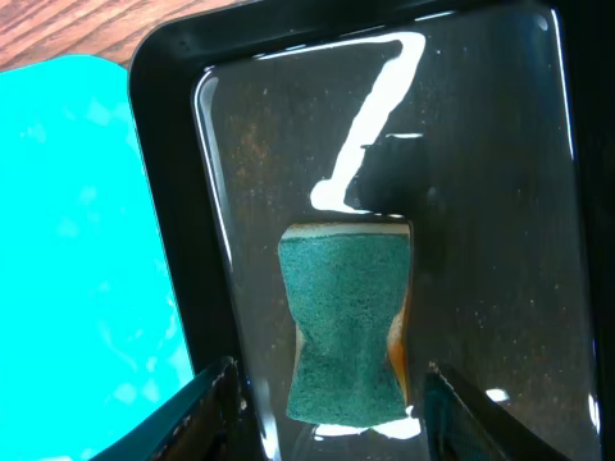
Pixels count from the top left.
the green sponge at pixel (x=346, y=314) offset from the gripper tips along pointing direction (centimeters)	8
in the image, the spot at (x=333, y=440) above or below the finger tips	below
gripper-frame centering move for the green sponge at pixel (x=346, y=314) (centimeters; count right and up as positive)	(1, -4)
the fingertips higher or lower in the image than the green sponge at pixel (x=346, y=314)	lower
